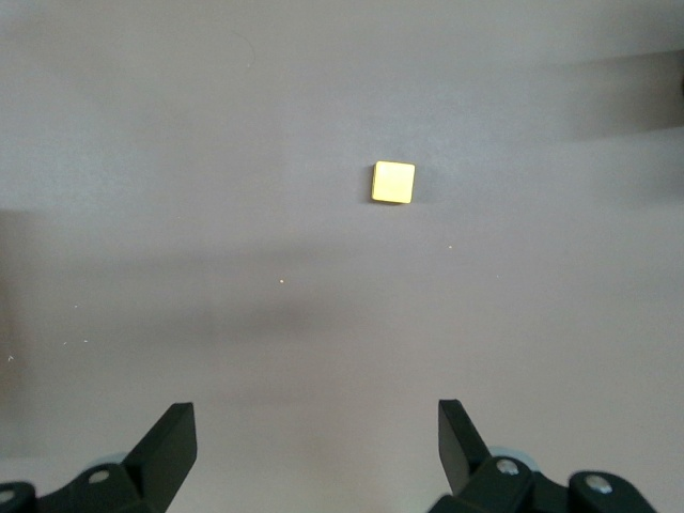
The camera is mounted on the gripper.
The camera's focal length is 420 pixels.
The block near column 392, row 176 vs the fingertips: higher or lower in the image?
higher
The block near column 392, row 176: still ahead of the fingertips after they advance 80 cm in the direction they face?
no
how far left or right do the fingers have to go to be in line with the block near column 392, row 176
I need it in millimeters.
right 76 mm
